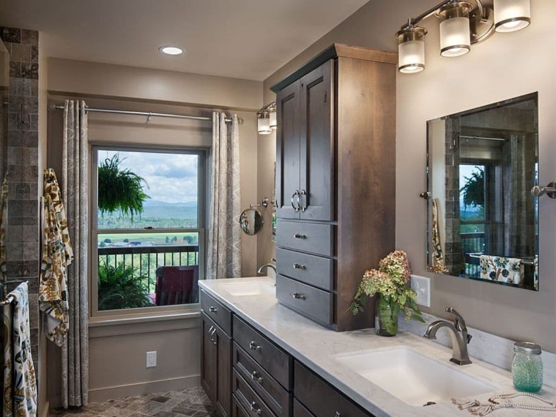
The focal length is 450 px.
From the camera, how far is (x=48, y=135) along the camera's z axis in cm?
339

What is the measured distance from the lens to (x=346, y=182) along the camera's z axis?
211 cm

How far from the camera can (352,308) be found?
210cm

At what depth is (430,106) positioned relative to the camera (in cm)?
204

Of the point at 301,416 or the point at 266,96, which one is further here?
the point at 266,96

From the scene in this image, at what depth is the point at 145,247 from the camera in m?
3.85

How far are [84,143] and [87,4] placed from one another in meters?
1.18

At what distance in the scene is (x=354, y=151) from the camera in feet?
7.01

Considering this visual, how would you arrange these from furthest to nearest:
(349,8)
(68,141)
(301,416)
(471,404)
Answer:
(68,141) > (349,8) > (301,416) > (471,404)

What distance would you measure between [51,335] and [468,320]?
2583 mm

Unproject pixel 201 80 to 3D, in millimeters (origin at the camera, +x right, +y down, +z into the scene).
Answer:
(-627, -1050, 3732)

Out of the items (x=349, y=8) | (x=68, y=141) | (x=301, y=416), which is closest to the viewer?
(x=301, y=416)

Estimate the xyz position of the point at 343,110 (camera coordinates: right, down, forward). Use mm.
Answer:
(306, -460, 2119)

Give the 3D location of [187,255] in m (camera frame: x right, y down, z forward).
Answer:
(-0.79, 0.41, 3.99)

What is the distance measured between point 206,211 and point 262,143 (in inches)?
30.2

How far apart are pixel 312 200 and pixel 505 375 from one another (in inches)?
44.7

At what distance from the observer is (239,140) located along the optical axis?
399 cm

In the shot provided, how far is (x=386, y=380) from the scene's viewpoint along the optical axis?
5.98 feet

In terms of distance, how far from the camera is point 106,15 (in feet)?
8.54

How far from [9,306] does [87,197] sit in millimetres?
1496

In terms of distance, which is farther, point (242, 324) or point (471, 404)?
point (242, 324)

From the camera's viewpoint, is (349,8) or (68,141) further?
(68,141)

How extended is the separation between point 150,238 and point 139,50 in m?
1.53
